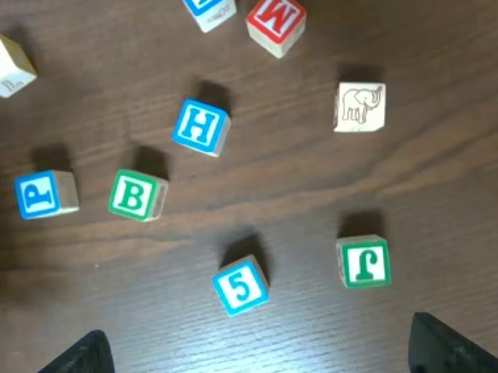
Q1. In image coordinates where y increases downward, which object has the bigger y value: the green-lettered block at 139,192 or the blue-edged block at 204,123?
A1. the green-lettered block

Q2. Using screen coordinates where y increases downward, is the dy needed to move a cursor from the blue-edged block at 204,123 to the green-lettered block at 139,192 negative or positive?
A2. positive

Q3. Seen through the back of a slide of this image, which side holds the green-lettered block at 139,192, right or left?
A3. right

